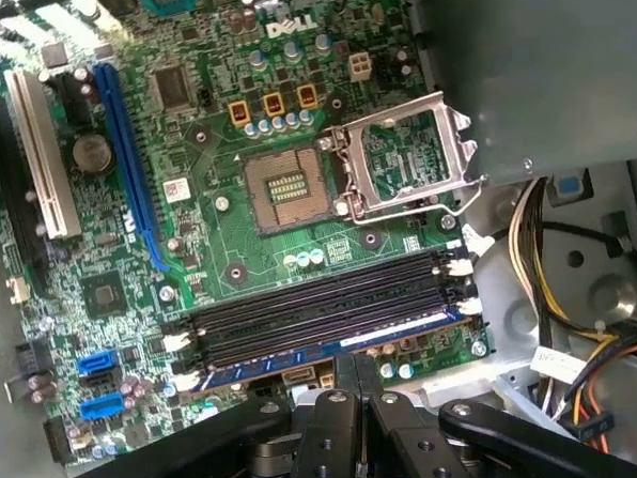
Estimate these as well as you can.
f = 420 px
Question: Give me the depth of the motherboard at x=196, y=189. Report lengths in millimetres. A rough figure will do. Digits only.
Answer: 227

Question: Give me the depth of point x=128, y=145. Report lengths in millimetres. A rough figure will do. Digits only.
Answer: 215

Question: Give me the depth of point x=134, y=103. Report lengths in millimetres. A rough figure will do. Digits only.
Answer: 225

